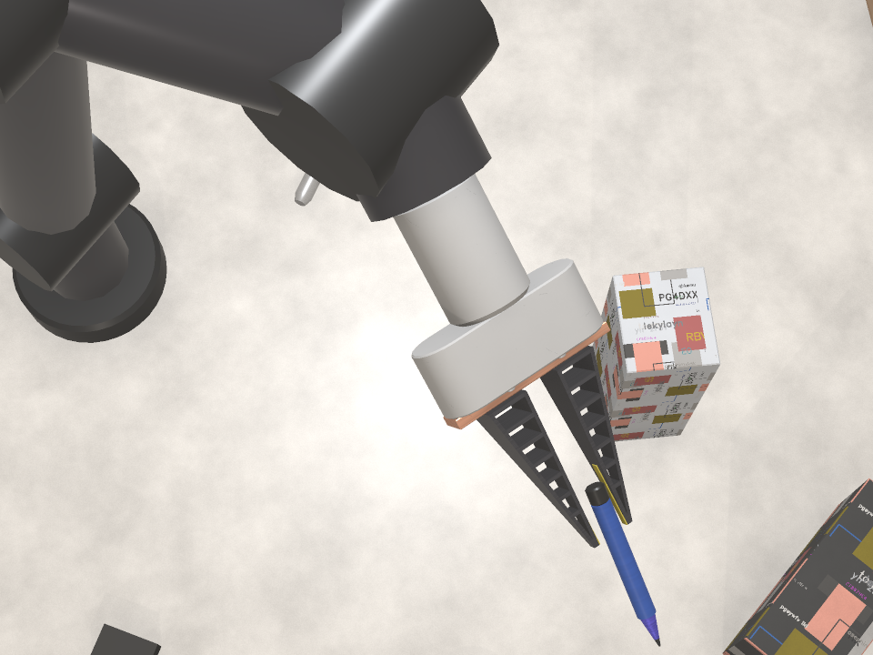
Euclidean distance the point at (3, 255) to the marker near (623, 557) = 546 millimeters
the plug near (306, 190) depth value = 1256 millimeters
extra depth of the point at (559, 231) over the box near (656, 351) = 236 millimeters
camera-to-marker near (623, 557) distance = 819 millimeters
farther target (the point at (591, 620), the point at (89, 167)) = the point at (591, 620)
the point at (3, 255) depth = 1106 millimeters
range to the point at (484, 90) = 1303 millimeters
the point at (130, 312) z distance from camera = 1203 millimeters
